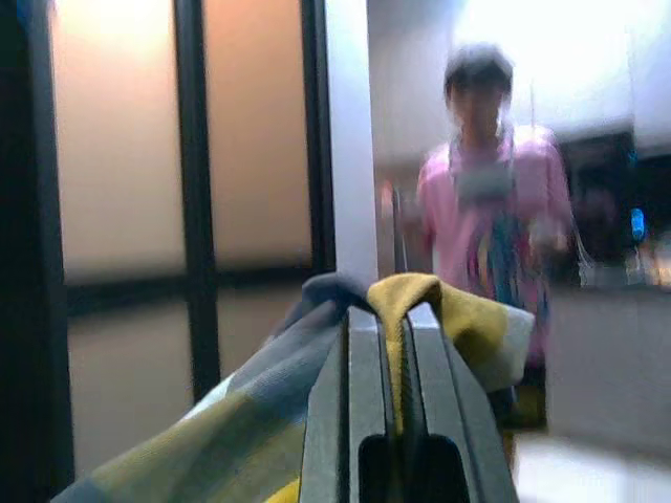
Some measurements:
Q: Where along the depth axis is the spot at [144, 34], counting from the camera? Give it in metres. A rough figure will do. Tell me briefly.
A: Depth: 0.82 m.
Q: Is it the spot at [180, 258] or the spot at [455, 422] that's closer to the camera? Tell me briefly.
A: The closer one is the spot at [455, 422].
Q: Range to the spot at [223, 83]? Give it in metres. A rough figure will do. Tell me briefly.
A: 0.93 m from the camera.
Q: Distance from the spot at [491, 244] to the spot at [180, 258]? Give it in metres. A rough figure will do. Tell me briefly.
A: 0.82 m or so.
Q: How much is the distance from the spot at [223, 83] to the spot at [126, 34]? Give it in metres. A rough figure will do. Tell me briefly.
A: Roughly 0.20 m in a straight line.
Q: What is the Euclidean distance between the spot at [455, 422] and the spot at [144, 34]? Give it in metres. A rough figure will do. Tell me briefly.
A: My estimate is 0.96 m.
